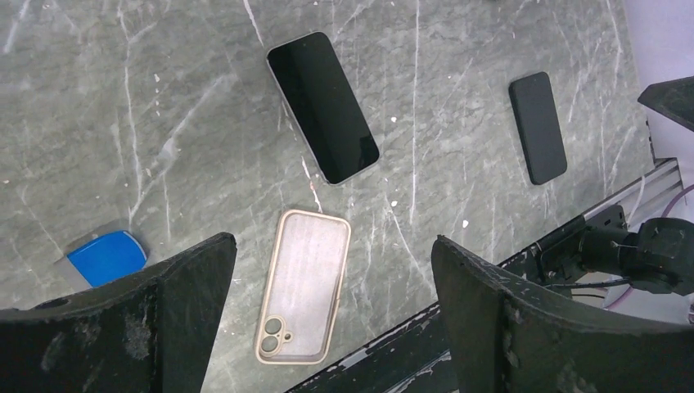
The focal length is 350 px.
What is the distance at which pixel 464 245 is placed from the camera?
1.456 ft

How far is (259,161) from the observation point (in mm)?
342

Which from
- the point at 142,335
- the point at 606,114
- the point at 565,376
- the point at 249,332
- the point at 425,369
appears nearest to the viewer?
the point at 565,376

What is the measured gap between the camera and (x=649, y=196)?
0.603m

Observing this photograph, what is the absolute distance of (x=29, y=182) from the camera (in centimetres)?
27.2

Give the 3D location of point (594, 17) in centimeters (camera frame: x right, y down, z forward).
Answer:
(38.4, -28.0, 53.9)

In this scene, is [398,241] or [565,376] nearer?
[565,376]

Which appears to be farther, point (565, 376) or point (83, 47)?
point (83, 47)

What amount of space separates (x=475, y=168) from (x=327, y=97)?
0.703 ft

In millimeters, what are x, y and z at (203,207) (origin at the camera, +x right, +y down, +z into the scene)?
(-131, 8, 323)

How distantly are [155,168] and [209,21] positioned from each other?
0.143m

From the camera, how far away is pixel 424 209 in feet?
1.374

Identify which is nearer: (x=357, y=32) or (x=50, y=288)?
(x=50, y=288)

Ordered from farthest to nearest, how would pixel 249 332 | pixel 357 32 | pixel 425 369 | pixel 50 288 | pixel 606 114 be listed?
pixel 606 114 → pixel 425 369 → pixel 357 32 → pixel 249 332 → pixel 50 288

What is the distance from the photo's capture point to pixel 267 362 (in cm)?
33.8

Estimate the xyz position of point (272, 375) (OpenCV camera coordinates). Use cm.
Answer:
(-7.4, 17.6, 35.0)

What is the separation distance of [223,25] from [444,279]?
0.313 meters

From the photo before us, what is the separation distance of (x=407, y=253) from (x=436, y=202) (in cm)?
7.1

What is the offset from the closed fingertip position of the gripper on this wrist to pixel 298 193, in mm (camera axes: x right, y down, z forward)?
(-42, -23, 209)

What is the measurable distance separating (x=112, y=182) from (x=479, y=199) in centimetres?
40.0

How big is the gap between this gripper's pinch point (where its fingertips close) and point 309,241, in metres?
0.217

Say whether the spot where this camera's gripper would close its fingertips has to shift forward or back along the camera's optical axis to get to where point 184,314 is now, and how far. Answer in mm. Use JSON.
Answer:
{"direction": "back", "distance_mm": 46}

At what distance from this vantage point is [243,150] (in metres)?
0.336

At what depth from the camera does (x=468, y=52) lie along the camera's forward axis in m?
0.442

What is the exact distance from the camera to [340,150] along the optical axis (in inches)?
14.44

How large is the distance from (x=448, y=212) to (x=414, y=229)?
5.2 cm

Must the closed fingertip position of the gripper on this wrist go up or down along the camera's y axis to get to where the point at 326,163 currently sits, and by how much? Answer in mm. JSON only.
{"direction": "up", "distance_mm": 54}
